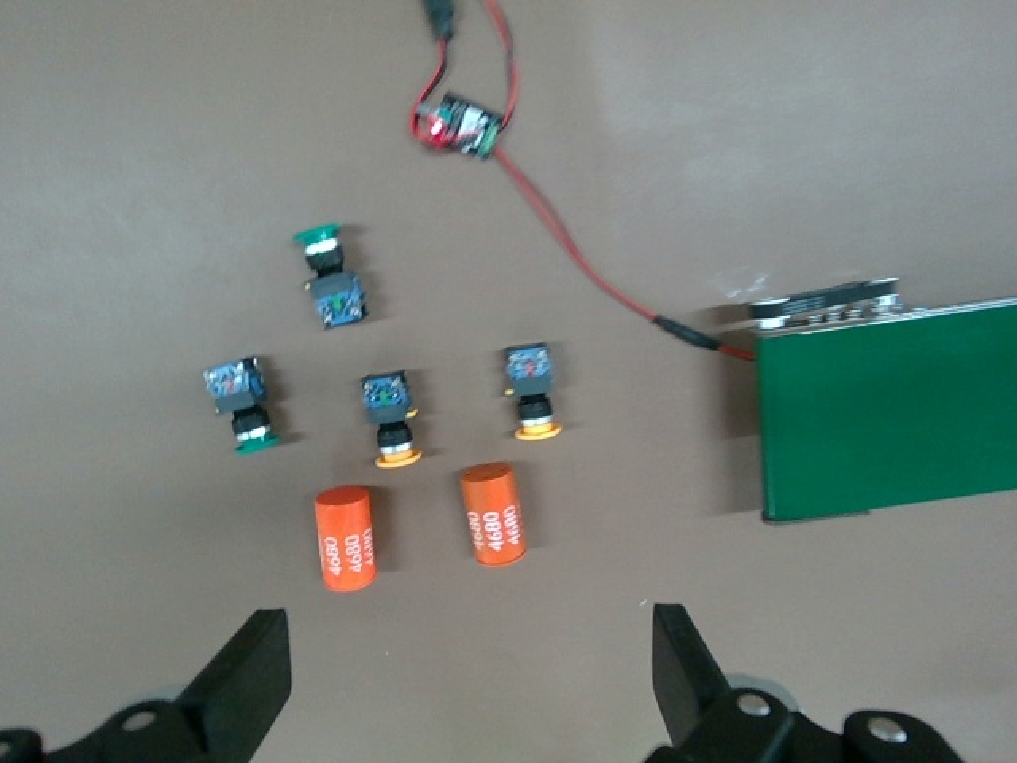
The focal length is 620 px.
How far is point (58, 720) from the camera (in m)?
0.607
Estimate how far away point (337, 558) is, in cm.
52.2
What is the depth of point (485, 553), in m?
0.525
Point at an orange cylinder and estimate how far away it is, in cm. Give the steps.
Pixel: (344, 528)
Edges: (341, 486), (350, 589)
Apparent span = √((350 - 341)² + (589 - 486)²) = 103 px
Actual span ≈ 8.8 cm
Depth = focal length · actual span / apparent span = 620 · 8.8 / 103 = 53.0 cm
